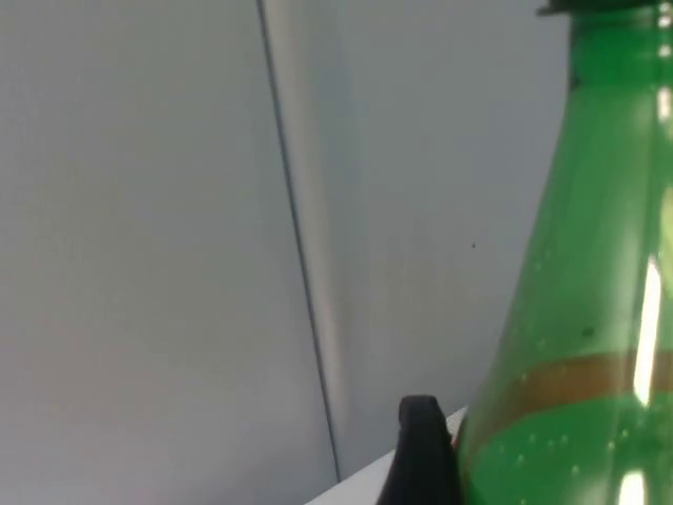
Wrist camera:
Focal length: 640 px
the grey wall at <159, 210> camera depth - 258 mm.
spatial distance the spot at <161, 293> to the grey wall at <159, 210> - 35 mm.
distance from camera to the spot at <68, 321> - 251 mm.
shallower of the spot at <206, 271> and the spot at <524, 54> - The spot at <206, 271>.
measured depth of the spot at <161, 293> - 270 mm.
spatial distance the spot at <27, 466> to the spot at <257, 332> - 108 mm.
range to the spot at <302, 84> - 277 mm.
real distance the spot at <206, 271> to the spot at <68, 321> - 58 mm.
